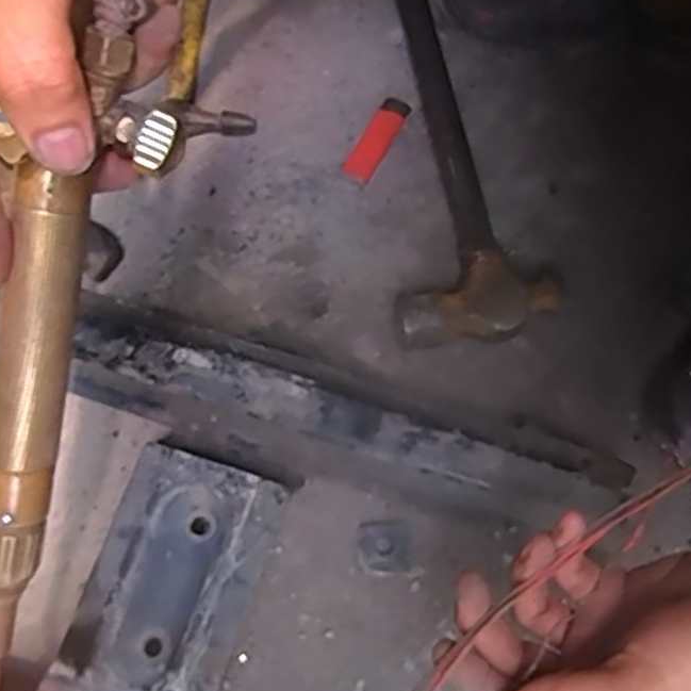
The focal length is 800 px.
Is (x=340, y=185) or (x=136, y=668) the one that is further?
(x=340, y=185)

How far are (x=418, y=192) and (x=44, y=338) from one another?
37.6cm

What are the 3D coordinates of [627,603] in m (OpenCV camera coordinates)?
(0.128, 0.116, 0.353)

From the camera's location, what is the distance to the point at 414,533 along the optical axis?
528mm

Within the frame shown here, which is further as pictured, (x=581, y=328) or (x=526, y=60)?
(x=526, y=60)

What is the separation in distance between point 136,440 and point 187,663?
177 millimetres

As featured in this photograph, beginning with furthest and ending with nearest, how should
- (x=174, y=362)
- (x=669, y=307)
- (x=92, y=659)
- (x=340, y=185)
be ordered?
(x=340, y=185)
(x=669, y=307)
(x=174, y=362)
(x=92, y=659)

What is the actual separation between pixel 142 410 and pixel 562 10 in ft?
1.434

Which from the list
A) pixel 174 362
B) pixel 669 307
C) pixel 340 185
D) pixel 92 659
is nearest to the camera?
pixel 92 659

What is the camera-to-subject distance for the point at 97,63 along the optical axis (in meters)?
0.277

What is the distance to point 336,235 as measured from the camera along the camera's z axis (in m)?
0.614

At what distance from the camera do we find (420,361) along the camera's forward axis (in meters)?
0.562

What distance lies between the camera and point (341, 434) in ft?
1.583

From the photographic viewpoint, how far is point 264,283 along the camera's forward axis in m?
0.604

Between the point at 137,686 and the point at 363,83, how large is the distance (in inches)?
18.64

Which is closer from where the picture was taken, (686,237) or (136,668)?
(136,668)

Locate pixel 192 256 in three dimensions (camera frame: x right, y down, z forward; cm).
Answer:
(-11.5, -6.8, 61.8)

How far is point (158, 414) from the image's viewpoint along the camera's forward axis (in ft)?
1.729

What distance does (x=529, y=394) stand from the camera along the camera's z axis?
561 millimetres

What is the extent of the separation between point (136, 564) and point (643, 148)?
46.9 cm

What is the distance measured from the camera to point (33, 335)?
0.305 metres

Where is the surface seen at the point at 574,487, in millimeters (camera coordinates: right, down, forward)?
(135, 83, 460)

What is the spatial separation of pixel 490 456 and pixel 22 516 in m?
0.256
